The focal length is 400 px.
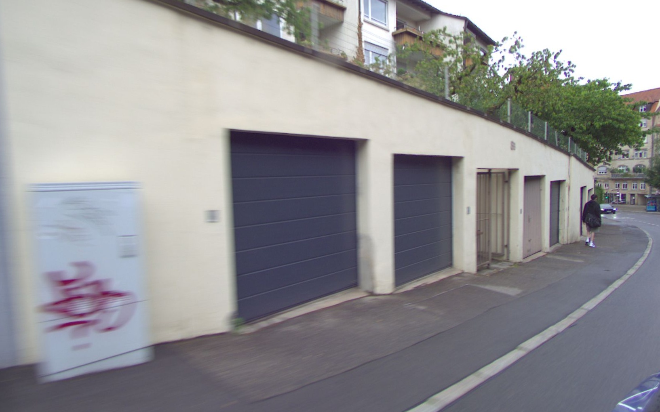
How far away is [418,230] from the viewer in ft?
24.6

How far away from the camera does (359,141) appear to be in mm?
6298

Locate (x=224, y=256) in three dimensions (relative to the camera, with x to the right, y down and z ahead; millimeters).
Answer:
(-1165, 536, 4366)

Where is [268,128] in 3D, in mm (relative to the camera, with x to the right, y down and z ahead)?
(-747, -896, 4790)

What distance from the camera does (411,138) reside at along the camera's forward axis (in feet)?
22.6

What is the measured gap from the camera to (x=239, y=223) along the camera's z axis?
469 centimetres

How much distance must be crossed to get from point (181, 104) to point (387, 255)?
3.95 meters

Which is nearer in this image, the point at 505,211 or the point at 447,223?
the point at 447,223

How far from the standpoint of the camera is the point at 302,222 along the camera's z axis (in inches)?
216

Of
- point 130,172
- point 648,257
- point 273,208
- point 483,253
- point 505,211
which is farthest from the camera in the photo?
point 648,257

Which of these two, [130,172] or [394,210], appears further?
[394,210]

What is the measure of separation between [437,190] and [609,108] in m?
22.0

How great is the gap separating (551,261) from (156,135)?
10.4m

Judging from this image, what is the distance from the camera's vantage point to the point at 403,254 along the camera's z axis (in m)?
7.15

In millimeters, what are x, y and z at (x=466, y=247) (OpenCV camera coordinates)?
(2821, 824, 8483)

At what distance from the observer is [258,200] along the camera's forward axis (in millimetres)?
4914

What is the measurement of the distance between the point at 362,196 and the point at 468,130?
3341 mm

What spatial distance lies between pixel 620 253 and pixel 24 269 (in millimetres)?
14939

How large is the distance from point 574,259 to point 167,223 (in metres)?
11.0

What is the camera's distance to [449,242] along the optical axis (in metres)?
8.46

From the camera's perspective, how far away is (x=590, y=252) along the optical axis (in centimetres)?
1295

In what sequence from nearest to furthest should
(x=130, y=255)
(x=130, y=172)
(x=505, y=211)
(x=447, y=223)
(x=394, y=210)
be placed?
(x=130, y=255) < (x=130, y=172) < (x=394, y=210) < (x=447, y=223) < (x=505, y=211)

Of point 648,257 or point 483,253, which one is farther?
point 648,257
